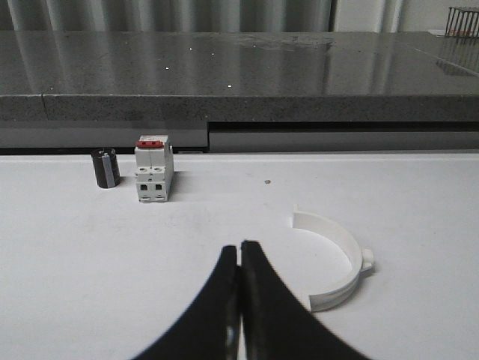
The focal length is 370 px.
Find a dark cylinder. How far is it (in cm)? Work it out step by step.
Pixel: (103, 157)
Edge pixels: (102, 148), (110, 187)
Span in pixels = sqrt((110 - 102)**2 + (187 - 148)**2) = 40 px
Actual span ~ 5.2 cm
Depth = focal length * actual span / span in pixels = 370 * 5.2 / 40 = 48.1 cm
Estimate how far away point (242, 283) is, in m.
0.089
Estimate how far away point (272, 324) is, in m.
0.071
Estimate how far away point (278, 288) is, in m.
0.085
